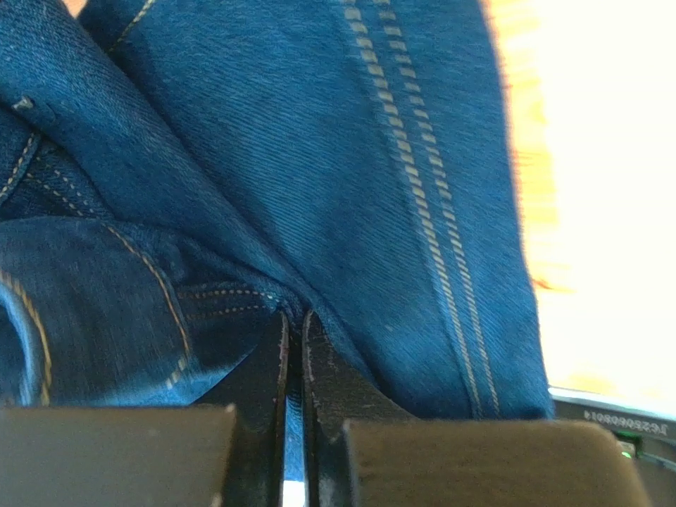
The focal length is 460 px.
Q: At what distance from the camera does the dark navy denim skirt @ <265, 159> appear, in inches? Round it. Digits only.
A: 5
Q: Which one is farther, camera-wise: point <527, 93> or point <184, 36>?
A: point <527, 93>
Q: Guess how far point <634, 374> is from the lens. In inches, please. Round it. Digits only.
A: 9
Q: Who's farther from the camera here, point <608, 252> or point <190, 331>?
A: point <608, 252>
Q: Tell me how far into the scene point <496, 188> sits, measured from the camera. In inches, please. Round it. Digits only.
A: 5
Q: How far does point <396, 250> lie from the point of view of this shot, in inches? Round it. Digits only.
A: 5
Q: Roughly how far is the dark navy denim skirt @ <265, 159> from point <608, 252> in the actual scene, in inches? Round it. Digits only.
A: 5
